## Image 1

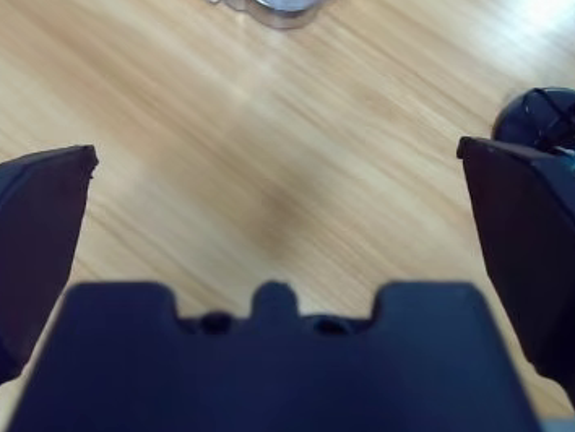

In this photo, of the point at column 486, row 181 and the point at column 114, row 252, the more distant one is the point at column 114, row 252.
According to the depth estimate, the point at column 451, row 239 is 34.8 cm from the camera.
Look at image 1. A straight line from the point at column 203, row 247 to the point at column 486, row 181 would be 23.8 cm long.
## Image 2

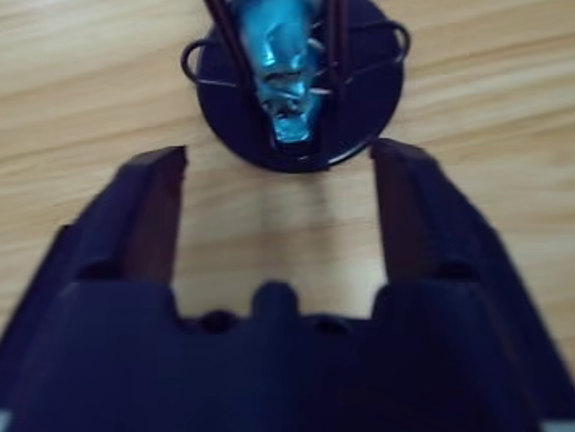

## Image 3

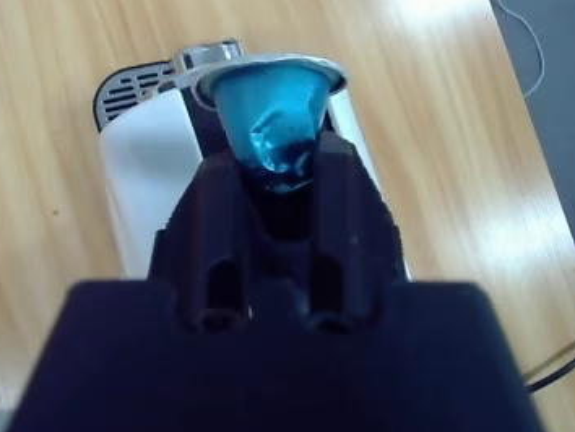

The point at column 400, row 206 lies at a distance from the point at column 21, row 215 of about 29.9 cm.
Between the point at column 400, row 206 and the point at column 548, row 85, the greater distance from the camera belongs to the point at column 548, row 85.
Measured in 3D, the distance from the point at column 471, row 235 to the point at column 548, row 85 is 136.6 cm.
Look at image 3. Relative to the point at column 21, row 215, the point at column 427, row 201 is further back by 11.6 cm.
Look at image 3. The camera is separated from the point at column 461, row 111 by 46.0 cm.
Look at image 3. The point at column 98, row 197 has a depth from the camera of 34.2 cm.
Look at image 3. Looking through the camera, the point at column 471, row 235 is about 45.3 cm away.
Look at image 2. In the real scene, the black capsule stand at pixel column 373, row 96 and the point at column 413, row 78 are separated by 2.6 cm, point to point.
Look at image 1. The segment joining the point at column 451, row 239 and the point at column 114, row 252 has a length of 23.3 cm.
